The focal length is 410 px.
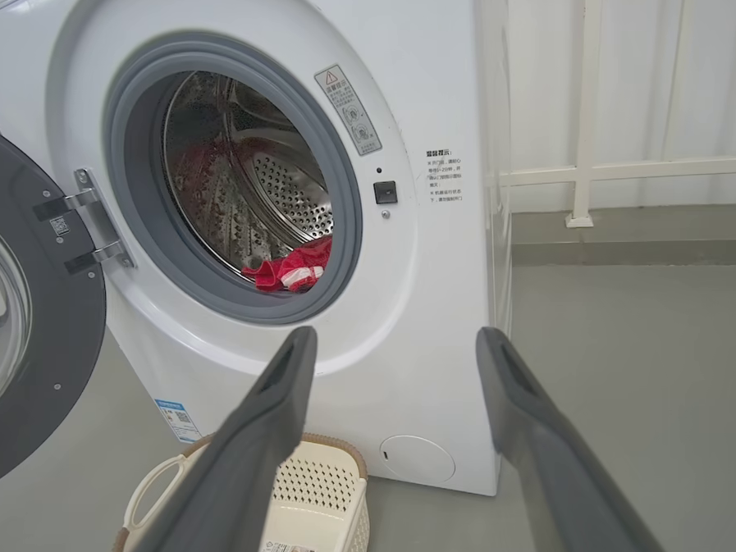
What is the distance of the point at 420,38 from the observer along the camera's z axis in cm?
28.9

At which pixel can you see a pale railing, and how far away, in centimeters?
(598, 168), 96.2 centimeters

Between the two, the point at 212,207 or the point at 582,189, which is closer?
the point at 212,207

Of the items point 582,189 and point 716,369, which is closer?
point 716,369

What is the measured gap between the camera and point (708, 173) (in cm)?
88.8

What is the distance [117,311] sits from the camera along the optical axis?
0.58 meters

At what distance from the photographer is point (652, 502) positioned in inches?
19.34

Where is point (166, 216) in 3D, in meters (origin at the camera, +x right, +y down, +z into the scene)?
(-0.269, -0.080, 0.542)

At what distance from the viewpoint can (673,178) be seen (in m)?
0.99

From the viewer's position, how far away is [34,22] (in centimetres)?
39.1

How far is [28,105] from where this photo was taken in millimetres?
445

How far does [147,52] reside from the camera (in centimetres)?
39.0

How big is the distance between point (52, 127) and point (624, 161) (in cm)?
112.3

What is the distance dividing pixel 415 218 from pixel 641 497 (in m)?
0.48

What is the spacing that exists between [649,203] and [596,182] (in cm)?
15.7

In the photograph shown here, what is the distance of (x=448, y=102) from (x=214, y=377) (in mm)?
491

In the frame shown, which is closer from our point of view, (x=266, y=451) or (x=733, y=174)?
(x=266, y=451)

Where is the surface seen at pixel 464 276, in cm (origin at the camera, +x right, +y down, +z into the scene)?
(8.9, 0.1, 37.4)
